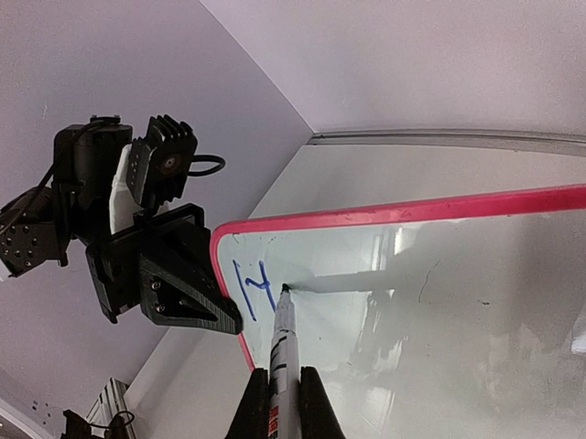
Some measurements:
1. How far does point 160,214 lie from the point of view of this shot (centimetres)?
Around 23.2 cm.
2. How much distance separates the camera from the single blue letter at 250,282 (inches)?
I'd say 6.7 in.
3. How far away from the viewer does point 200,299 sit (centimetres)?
The depth is 19.0 cm.
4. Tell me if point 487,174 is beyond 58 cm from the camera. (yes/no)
no
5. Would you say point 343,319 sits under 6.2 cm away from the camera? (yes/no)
no
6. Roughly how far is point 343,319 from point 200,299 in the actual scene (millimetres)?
approx 96 mm
